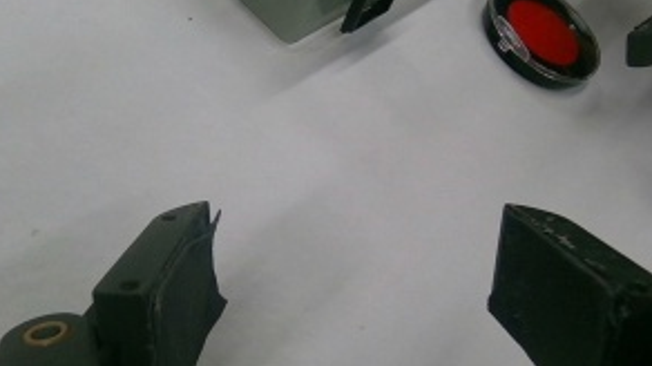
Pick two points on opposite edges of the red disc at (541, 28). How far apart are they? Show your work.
Actual size ≈ 4.0 cm
Endpoints: (514, 1), (574, 61)
Apparent size = √((574 − 514)² + (61 − 1)²) = 85 px
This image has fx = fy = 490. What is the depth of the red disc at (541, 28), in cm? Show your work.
Distance from the camera = focal length × actual size / apparent size = 490 × 4.0 / 85 = 23.1 cm
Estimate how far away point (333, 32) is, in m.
0.19
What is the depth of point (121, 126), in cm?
14.5
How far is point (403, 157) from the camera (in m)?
0.18
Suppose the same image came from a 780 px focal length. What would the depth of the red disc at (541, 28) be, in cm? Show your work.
Distance from the camera = focal length × actual size / apparent size = 780 × 4.0 / 85 = 36.7 cm
